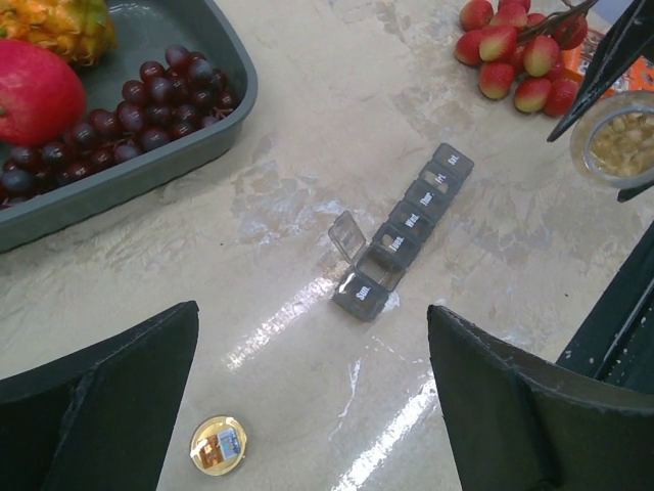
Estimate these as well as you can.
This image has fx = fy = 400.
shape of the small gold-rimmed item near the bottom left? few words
round, like a disc
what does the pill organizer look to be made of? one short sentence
It looks like translucent grey plastic.
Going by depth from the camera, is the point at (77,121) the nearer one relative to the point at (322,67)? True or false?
true
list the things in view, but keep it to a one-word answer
Fruit, pillbox, tray, disc, jar, gripper
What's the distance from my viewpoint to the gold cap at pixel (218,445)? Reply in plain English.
Roughly 26.7 cm from the viewpoint.
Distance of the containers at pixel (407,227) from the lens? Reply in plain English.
Maybe 35.0 cm.
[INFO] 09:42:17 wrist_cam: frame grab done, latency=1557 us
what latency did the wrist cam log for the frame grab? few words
1557 us
